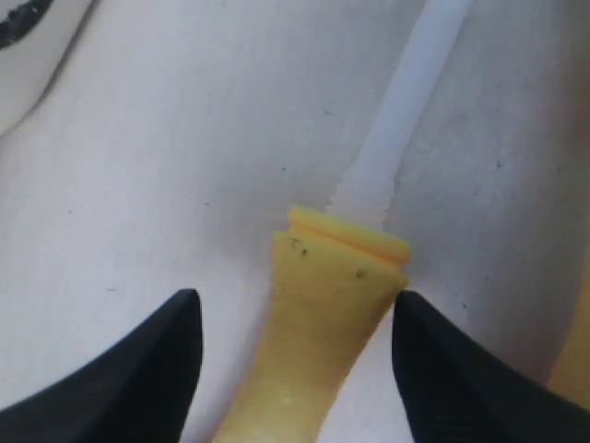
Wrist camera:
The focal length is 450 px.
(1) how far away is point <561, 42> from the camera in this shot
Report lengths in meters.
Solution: 0.155 m
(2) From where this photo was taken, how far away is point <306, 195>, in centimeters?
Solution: 15.5 cm
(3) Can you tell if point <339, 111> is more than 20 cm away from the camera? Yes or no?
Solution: No
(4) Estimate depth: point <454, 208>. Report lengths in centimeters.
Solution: 14.8 cm
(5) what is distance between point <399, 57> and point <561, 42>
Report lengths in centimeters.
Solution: 5.3 cm
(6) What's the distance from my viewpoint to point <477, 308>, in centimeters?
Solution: 14.1 cm
